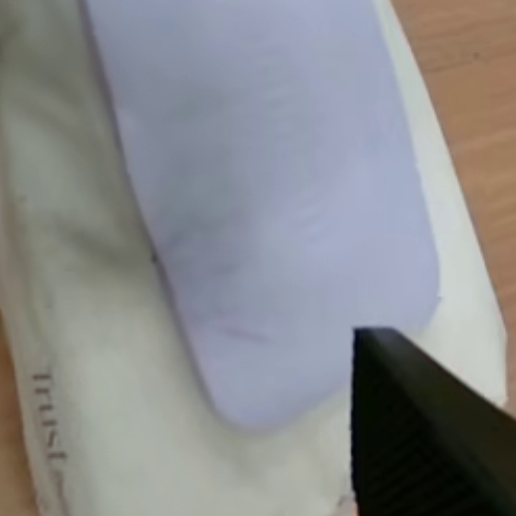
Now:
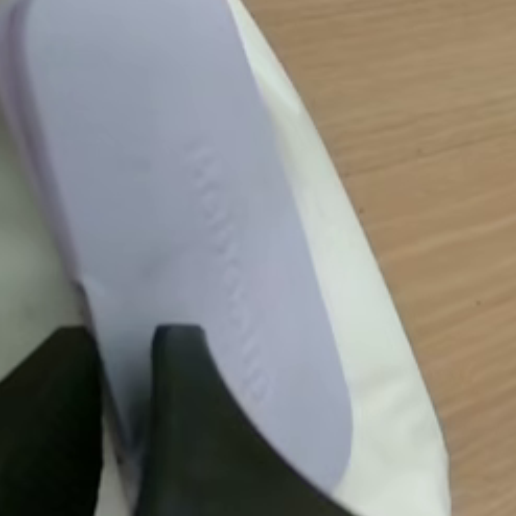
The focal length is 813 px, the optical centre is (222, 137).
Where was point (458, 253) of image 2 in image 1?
[514, 149]
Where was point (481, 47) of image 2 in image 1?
out of view
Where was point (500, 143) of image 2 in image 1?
out of view
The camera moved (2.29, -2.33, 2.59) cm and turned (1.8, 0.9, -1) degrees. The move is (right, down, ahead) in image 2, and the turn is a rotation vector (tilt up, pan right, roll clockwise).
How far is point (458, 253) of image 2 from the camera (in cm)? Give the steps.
In image 1: (514, 149)
Lens distortion: small
Corrected for the turn = (514, 149) rotated by (-1.8, -0.9, 1) degrees = (499, 179)
Parallax in y = 179 - 253 = -74 px
Pixels from centre = 179 - 137 = 42 px
Depth = (focal length * move down - pixels from centre * move ahead) / parallax = (813 * (-2.33) - 42 * 2.59) / (-74) = (-1894.29 - 108.78) / (-74) = -2003.07 / (-74) = 27.1 cm
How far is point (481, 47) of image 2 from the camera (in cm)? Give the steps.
In image 1: out of view, so can't triangulate
Depth: about 28.2 cm
